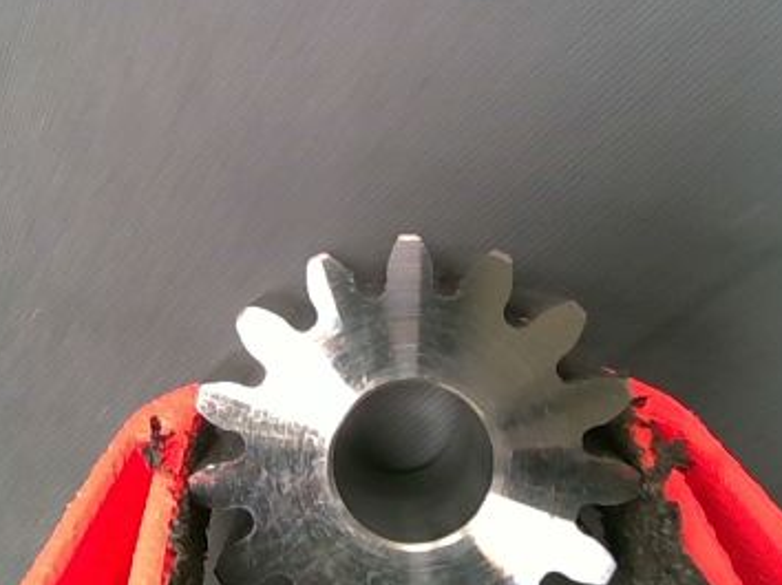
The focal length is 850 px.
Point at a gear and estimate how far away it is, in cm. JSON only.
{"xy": [414, 477], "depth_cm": 8.7}
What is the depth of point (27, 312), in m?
0.105
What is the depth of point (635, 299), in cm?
10.1
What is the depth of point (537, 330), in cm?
8.0
